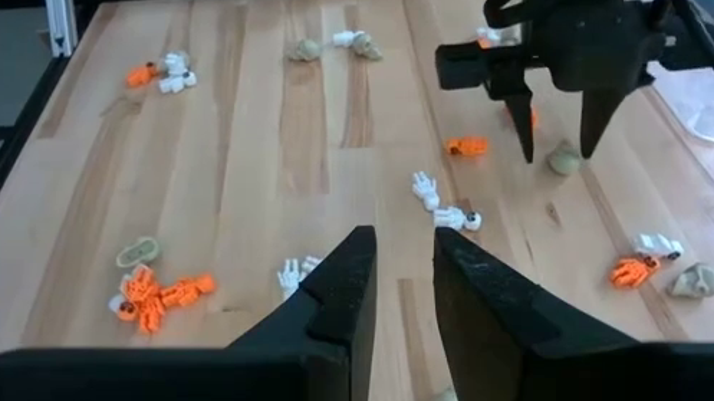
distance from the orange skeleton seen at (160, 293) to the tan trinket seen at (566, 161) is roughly 32.8 centimeters
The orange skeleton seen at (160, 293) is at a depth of 32.1 centimeters.
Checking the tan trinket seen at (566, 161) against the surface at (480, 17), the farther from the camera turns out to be the surface at (480, 17).
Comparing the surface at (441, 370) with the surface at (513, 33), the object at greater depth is the surface at (513, 33).
